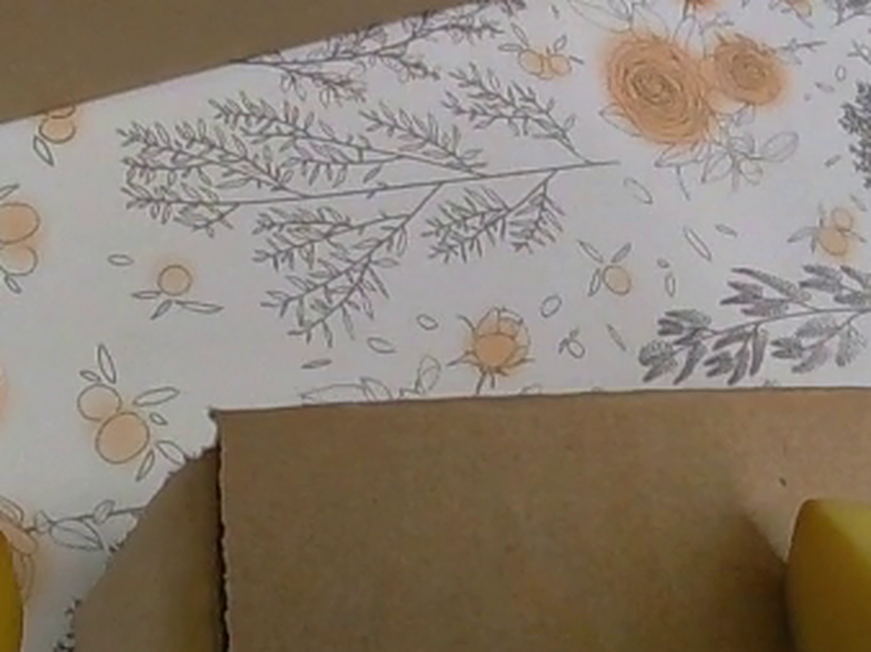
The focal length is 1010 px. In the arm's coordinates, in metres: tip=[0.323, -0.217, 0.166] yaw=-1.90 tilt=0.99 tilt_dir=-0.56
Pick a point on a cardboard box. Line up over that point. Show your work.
Cardboard box: at (395, 612)
Spot straight below the gripper: (391, 570)
Gap right in the image: about -0.002 m
Gap up in the image: about -0.005 m
Image right, in the arm's axes = (cos(yaw), sin(yaw)) = (cos(-1.90), sin(-1.90)) = (-0.323, -0.946)
Image up, in the arm's axes = (-sin(yaw), cos(yaw)) = (0.946, -0.323)
Move = gap right * image right + gap up * image up = -0.002 * (-0.323, -0.946) + (-0.005) * (0.946, -0.323) = (-0.004, 0.004) m
New position = tip + move = (0.323, -0.217) + (-0.004, 0.004) = (0.319, -0.213) m
Distance to move = sqrt((-0.004)^2 + 0.004^2) = 0.006 m
Already lined up (within 0.02 m)? 0.006 < 0.02, so yes
